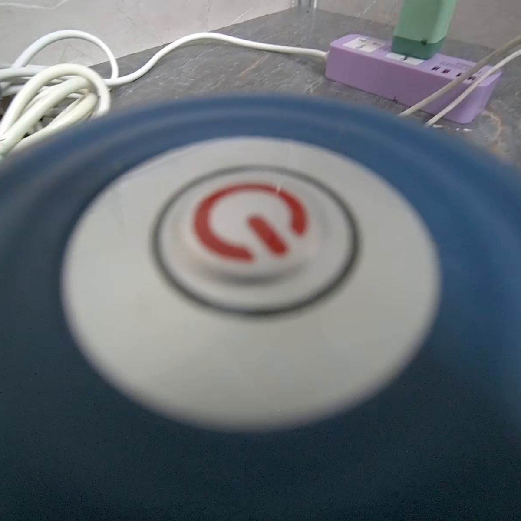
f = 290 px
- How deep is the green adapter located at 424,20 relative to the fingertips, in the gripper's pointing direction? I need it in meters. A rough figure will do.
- Along the tool axis, the green adapter located at 424,20 sits beyond the tool tip by 0.26 m.
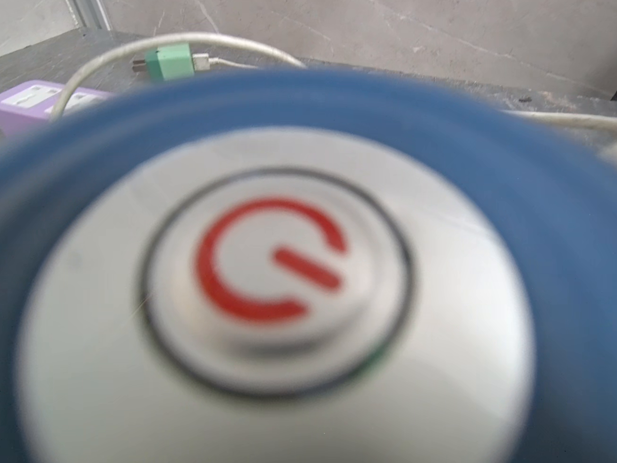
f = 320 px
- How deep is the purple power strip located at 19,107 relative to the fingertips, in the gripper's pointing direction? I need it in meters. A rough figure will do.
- Along the tool axis, the purple power strip located at 19,107 sits beyond the tool tip by 0.19 m.
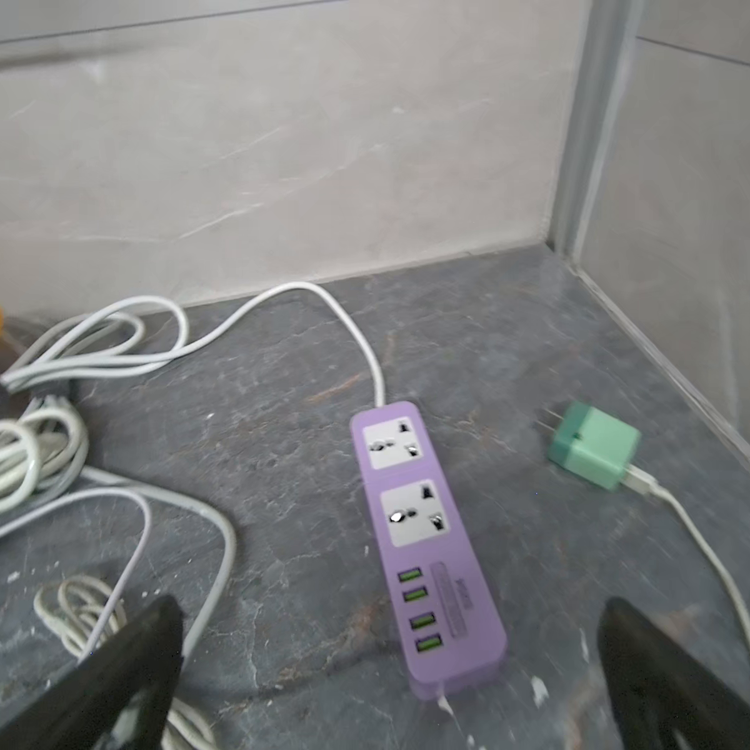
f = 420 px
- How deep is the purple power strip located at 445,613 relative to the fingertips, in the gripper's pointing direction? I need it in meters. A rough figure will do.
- Along the tool axis, the purple power strip located at 445,613 sits beyond the tool tip by 0.08 m.
